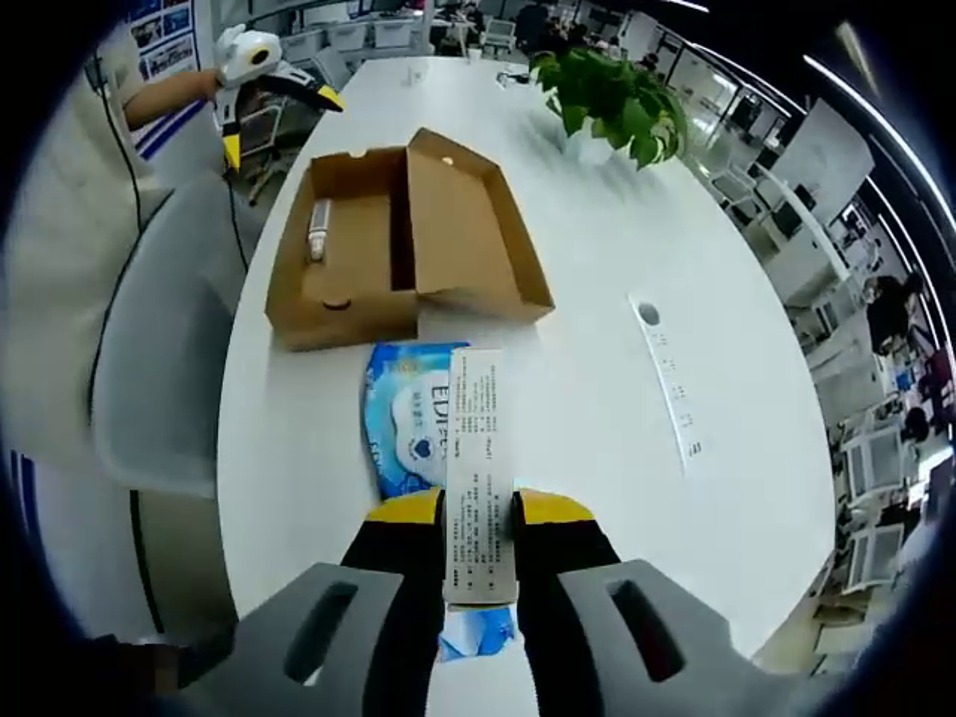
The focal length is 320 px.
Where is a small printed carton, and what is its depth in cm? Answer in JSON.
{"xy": [478, 469], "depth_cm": 12.0}
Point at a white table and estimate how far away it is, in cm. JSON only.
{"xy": [598, 359], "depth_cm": 38.1}
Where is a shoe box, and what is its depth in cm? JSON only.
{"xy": [396, 238], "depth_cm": 41.8}
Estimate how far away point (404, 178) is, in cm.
42.8
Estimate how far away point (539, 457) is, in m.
0.317
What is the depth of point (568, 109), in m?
0.452
